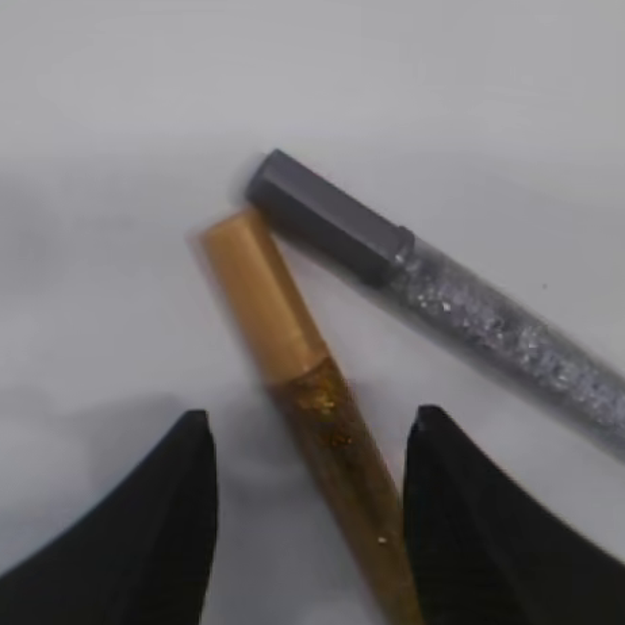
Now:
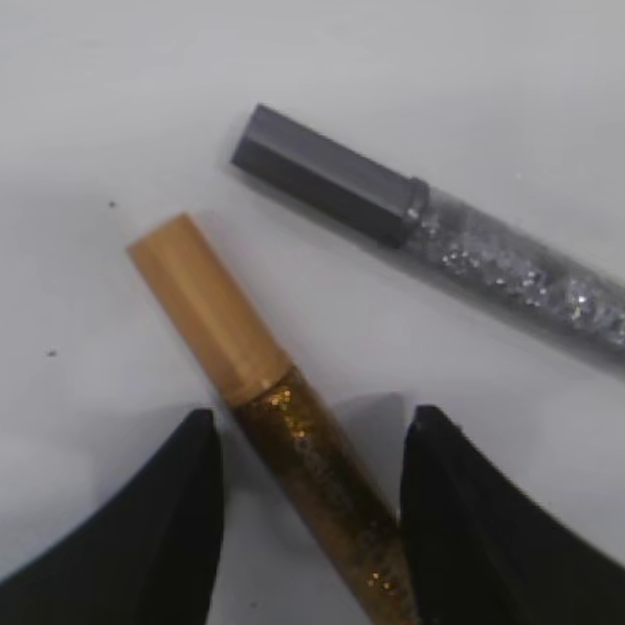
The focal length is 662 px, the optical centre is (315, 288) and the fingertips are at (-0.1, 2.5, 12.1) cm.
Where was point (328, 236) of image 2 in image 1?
[320, 270]
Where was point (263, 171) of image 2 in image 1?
[269, 207]
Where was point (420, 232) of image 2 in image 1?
[403, 275]
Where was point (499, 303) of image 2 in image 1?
[462, 344]
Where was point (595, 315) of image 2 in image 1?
[541, 361]
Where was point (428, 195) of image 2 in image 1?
[413, 244]
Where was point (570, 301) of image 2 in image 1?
[521, 346]
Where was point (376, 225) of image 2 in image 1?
[366, 265]
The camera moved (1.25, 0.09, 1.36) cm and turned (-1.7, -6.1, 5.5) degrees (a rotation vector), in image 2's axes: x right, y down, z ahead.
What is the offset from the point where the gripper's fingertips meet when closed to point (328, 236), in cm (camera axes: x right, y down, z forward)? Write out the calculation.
Match in image 1: (320, 270)
Lens distortion: small
Corrected for the turn = (320, 270) rotated by (1.7, 6.1, -5.5) degrees = (388, 246)
Parallax in x = 388 − 328 = 60 px
Pixels from centre = 388 − 315 = 73 px
Depth = (focal length × move right − pixels from centre × move ahead) / parallax = (662 × 1.25 − 73 × 1.36) / 60 = (827.5 − 99.28) / 60 = 728.22 / 60 = 12.1 cm
Right of the camera = (x − centre x) × depth / focal length = (328 − 315) × 12.1 / 662 = 0.2 cm
Down from the camera = (y − centre y) × depth / focal length = (236 − 288) × 12.1 / 662 = -1.0 cm
From the fingertips = (right, down, depth) − fingertips = (0.2, -1.0, 12.1) − (-0.1, 2.5, 12.1) = (0.3, -3.5, 0.0) cm
Is that point where the fingertips would close? no
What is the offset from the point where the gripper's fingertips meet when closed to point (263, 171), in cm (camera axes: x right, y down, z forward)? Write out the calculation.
Match in image 1: (269, 207)
Lens distortion: small
Corrected for the turn = (269, 207) rotated by (1.7, 6.1, -5.5) degrees = (331, 189)
Parallax in x = 331 − 263 = 68 px
Pixels from centre = 331 − 315 = 16 px
Depth = (focal length × move right − pixels from centre × move ahead) / parallax = (662 × 1.25 − 16 × 1.36) / 68 = (827.5 − 21.76) / 68 = 805.74 / 68 = 11.8 cm
Right of the camera = (x − centre x) × depth / focal length = (263 − 315) × 11.8 / 662 = -0.9 cm
Down from the camera = (y − centre y) × depth / focal length = (171 − 288) × 11.8 / 662 = -2.1 cm
From the fingertips = (right, down, depth) − fingertips = (-0.9, -2.1, 11.8) − (-0.1, 2.5, 12.1) = (-0.8, -4.6, -0.3) cm
Is that point where the fingertips would close? no
